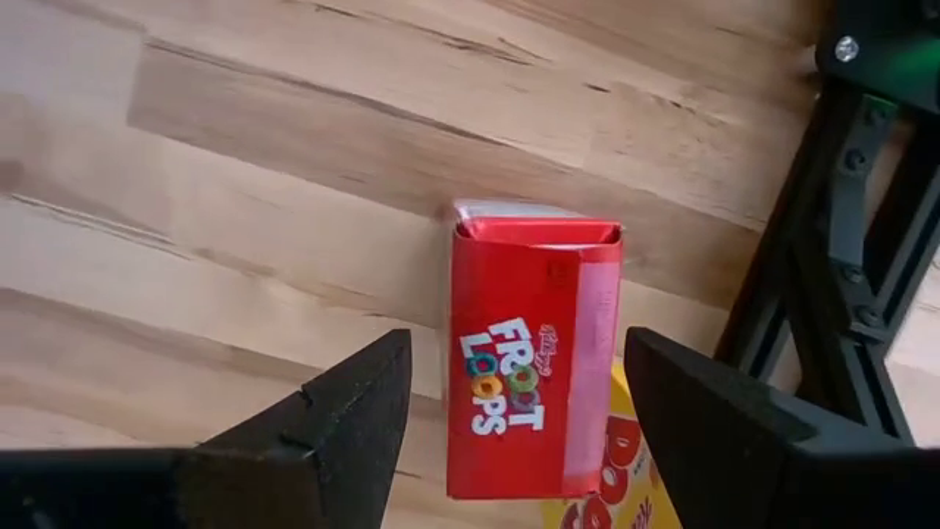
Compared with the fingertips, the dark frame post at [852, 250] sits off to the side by 14.5 centimetres right.
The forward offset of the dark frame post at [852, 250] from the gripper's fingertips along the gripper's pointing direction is 9.2 centimetres.
